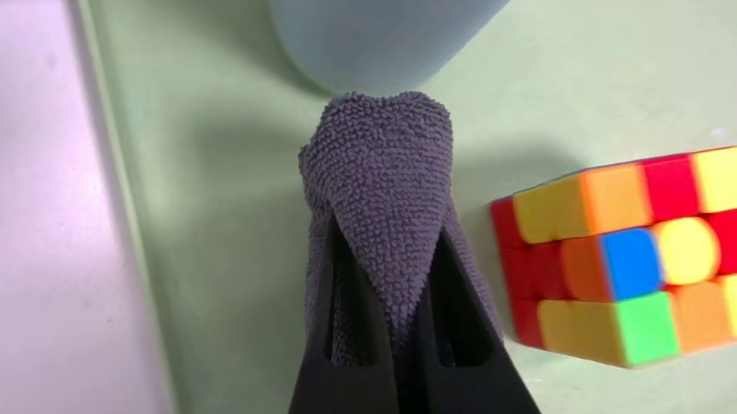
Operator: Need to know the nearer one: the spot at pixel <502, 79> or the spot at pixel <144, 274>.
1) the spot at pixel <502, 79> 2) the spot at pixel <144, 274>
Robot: 2
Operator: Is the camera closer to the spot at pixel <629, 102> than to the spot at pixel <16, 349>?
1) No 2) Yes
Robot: 1
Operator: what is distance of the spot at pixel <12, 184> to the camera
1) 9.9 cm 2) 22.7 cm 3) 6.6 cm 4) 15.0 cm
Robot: 4
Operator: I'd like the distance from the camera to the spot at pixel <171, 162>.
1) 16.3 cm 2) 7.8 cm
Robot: 1
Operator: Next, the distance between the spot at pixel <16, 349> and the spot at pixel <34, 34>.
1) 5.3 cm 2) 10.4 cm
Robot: 2
